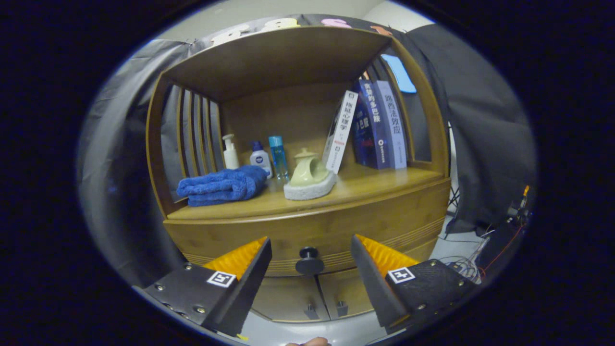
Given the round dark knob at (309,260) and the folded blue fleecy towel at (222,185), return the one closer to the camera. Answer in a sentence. Of the round dark knob at (309,260) and the folded blue fleecy towel at (222,185), nearest the camera position is the round dark knob.
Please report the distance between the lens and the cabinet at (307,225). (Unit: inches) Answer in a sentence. Measured from the camera, the cabinet at (307,225) is 7.9 in away.
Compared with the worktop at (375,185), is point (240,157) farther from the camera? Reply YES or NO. YES
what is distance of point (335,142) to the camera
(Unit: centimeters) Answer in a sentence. From the viewpoint of this photo, point (335,142) is 36.8 cm away.
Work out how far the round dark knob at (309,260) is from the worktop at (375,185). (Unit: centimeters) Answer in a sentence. The vector from the round dark knob at (309,260) to the worktop at (375,185) has a length of 16.5 cm.
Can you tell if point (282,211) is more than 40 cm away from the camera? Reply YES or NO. NO
